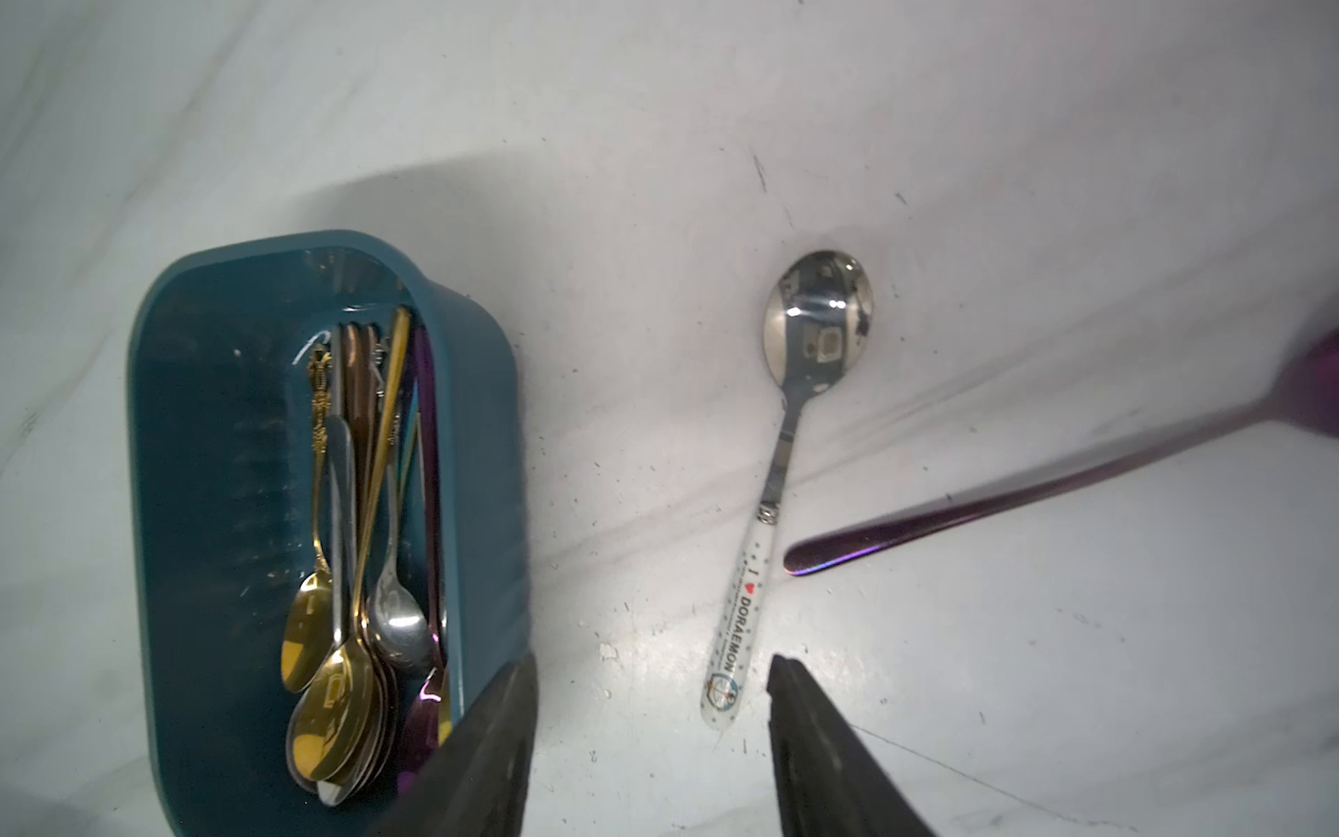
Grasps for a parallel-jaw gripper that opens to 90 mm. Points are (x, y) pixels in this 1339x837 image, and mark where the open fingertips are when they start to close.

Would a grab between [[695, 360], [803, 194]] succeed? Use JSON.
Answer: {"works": false, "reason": "misses"}

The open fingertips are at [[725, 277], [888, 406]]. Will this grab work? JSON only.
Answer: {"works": true}

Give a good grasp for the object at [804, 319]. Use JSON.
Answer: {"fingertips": [[760, 409], [877, 241]]}

